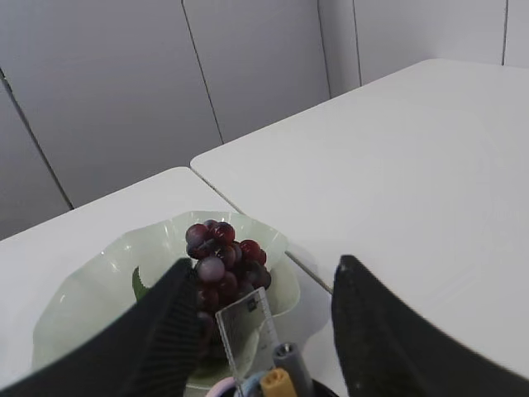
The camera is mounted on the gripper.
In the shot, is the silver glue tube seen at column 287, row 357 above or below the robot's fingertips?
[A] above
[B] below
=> [B]
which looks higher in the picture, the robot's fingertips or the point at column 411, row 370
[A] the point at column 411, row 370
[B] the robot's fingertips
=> [B]
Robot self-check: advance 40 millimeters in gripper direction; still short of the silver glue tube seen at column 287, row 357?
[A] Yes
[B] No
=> [B]
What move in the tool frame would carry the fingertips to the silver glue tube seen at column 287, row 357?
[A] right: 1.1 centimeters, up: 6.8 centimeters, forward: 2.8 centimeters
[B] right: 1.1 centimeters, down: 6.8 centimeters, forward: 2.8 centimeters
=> [B]
